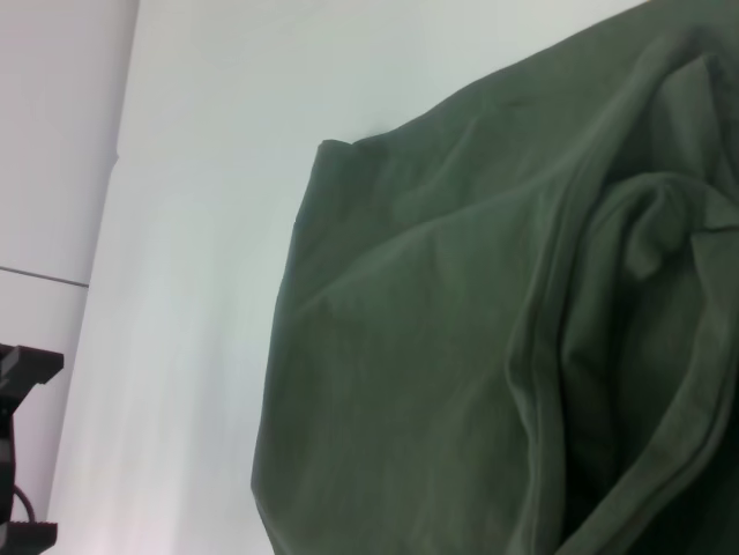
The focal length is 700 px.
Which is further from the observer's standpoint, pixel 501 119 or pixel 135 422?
pixel 135 422

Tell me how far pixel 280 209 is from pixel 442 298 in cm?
20.1

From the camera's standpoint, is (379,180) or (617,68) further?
(379,180)

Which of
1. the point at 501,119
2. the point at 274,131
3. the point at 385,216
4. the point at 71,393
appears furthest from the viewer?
the point at 71,393

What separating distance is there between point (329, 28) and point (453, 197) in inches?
8.37

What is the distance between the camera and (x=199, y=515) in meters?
0.495

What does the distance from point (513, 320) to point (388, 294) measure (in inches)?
3.27

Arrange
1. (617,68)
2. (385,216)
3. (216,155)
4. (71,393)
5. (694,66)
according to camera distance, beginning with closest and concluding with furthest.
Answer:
(694,66) → (617,68) → (385,216) → (216,155) → (71,393)

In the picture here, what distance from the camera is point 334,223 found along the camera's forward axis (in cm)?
41.4

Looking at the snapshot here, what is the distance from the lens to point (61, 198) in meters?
0.848

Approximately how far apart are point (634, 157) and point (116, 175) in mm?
719

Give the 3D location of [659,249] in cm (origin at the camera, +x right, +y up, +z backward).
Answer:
(9.8, 1.1, -24.2)

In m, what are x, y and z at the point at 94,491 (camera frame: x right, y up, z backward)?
(-0.270, -0.203, -0.677)

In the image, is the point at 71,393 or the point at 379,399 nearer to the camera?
the point at 379,399

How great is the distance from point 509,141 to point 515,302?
0.253 ft

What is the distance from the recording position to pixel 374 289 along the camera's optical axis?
1.203 feet

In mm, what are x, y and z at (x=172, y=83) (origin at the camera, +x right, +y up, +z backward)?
(-215, 208, -747)

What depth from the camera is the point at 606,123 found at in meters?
0.272

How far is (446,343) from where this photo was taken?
322 mm

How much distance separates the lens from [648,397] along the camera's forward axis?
23.9cm

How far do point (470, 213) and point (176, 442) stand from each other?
34.0 centimetres

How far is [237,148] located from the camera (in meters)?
0.576

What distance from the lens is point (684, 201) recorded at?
241 millimetres
